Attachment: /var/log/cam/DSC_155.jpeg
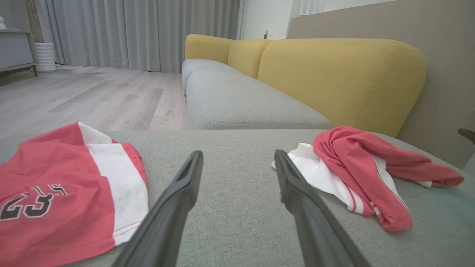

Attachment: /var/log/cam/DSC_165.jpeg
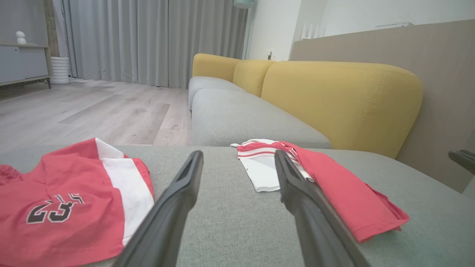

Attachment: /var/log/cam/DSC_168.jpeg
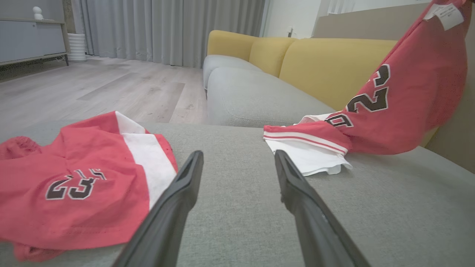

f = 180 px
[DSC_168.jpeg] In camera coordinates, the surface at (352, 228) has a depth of 20.4 centimeters.
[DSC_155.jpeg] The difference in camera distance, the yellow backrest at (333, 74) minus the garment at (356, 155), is 54.8 centimeters.
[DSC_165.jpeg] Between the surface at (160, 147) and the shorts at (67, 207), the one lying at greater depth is the surface at (160, 147).
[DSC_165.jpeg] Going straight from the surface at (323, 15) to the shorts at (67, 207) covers 225.8 centimeters.
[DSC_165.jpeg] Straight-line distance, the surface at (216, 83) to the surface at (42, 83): 239.6 centimeters.
